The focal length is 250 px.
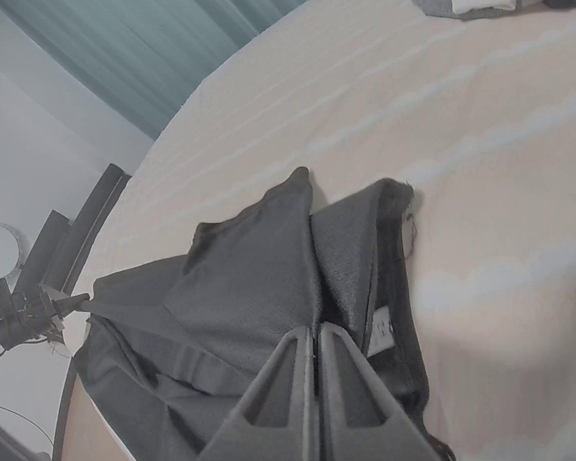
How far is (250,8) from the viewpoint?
1136mm

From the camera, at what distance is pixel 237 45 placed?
1368mm

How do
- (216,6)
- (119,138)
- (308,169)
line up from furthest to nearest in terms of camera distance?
(119,138) → (216,6) → (308,169)

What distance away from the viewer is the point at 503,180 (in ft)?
0.337

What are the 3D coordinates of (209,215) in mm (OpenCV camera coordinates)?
(-94, -17, 300)

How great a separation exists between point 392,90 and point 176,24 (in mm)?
1825

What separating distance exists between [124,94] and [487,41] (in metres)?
2.599

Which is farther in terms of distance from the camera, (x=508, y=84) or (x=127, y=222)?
(x=127, y=222)

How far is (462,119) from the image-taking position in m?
0.132

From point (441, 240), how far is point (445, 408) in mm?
77

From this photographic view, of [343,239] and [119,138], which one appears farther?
[119,138]

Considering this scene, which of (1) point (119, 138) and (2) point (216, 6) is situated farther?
(1) point (119, 138)

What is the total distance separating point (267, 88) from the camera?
0.415 m

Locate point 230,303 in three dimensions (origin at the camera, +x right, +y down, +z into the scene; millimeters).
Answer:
(-37, 47, 161)

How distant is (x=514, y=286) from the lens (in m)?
0.084

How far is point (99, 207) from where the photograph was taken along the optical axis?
1.980 m

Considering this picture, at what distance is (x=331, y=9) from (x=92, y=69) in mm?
2299

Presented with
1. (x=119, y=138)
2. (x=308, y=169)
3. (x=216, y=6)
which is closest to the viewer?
(x=308, y=169)

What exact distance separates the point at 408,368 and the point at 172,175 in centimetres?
55.6

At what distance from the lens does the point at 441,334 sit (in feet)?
0.320

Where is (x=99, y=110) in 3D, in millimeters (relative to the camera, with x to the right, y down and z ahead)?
(-1811, -1063, 1929)

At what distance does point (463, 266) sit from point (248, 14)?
169.1cm

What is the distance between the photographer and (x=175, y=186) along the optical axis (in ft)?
1.534
